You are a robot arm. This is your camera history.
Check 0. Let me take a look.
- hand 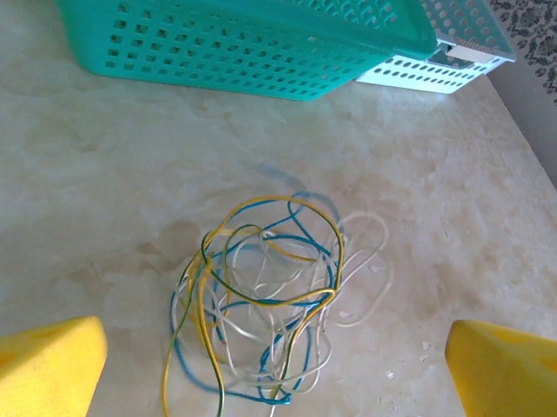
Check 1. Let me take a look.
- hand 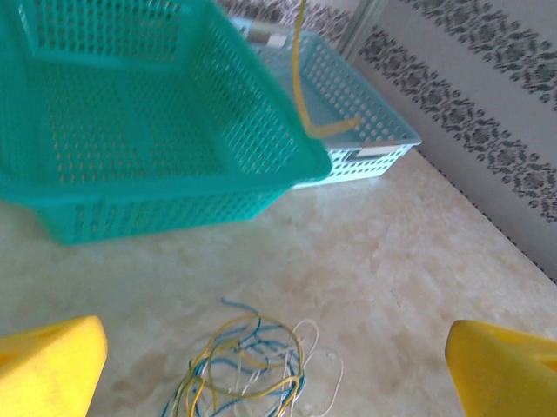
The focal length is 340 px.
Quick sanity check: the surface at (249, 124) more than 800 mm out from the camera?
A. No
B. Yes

A

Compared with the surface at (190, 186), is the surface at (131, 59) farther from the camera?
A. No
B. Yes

B

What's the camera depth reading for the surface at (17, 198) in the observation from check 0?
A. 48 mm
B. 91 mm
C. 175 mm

C

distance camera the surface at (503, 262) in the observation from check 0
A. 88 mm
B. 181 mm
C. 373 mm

C

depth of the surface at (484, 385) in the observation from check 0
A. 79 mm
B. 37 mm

A

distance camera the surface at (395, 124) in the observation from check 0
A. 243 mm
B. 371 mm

B

